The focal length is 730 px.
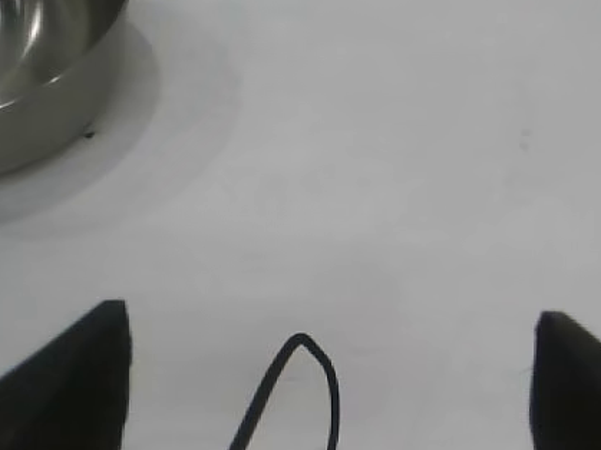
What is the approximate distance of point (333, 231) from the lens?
16.38 inches

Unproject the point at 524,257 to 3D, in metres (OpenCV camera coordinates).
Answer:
(0.123, 0.018, 0.402)

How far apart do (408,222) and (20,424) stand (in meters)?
0.345

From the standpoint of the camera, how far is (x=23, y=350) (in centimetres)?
38.0

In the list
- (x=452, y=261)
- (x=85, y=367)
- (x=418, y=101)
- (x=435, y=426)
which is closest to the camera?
(x=85, y=367)

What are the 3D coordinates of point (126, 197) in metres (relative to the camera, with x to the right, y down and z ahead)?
(-0.101, -0.017, 0.436)

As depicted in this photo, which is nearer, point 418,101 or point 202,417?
point 202,417

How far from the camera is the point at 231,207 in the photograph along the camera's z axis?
42.9cm

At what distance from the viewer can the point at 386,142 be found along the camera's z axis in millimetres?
456

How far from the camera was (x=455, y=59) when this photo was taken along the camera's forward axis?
1.645ft

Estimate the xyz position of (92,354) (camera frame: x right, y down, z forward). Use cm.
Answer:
(-2.9, 1.8, 10.6)

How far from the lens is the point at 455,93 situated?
0.481 metres

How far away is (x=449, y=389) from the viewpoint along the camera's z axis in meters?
0.359

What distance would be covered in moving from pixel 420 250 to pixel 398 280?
0.078 feet

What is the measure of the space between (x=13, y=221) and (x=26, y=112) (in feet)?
0.235

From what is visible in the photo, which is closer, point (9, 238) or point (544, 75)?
point (9, 238)

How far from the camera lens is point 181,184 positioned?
1.444ft

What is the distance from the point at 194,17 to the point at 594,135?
292mm

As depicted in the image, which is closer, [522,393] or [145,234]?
[522,393]

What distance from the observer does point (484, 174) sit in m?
0.438

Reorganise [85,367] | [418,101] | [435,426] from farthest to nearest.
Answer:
[418,101], [435,426], [85,367]

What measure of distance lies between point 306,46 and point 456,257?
0.199 m

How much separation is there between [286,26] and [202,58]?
2.62 inches
